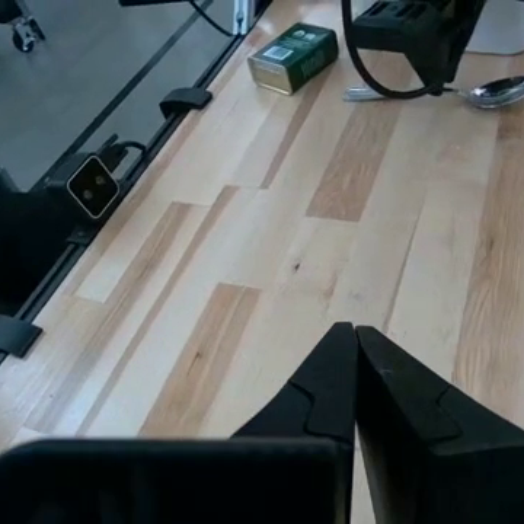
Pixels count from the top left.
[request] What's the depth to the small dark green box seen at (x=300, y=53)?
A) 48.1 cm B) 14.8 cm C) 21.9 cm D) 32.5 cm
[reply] A
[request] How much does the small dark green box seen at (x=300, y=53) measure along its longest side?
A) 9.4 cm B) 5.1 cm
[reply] A
